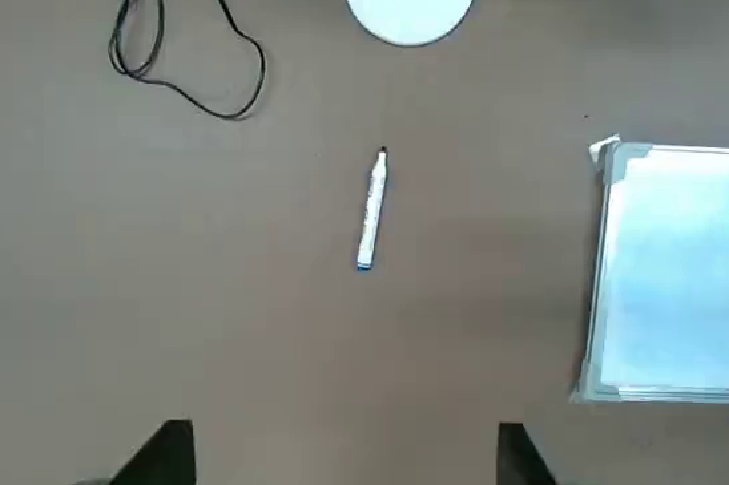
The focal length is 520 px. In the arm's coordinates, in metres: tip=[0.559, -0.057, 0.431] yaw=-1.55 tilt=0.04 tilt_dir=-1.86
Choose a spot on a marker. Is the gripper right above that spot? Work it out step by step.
Marker: pixel (381, 169)
Where the gripper would land: (361, 256)
Offset right in the picture ≈ 0.022 m
Offset up in the picture ≈ 0.095 m
Picture right, in the arm's axes = (cos(yaw), sin(yaw)) = (cos(-1.55), sin(-1.55)) = (0.021, -1.000)
Picture up, in the arm's axes = (-sin(yaw), cos(yaw)) = (1.000, 0.021)
Move = offset right * picture right + offset up * picture up = 0.022 * (0.021, -1.000) + 0.095 * (1.000, 0.021) = (0.095, -0.020) m
Goal = tip + move = (0.559, -0.057) + (0.095, -0.020) = (0.654, -0.077) m
Distance to move = sqrt(0.095^2 + (-0.020)^2) = 0.097 m
Lined up (within 0.02 m)? 0.097 >= 0.02, so no
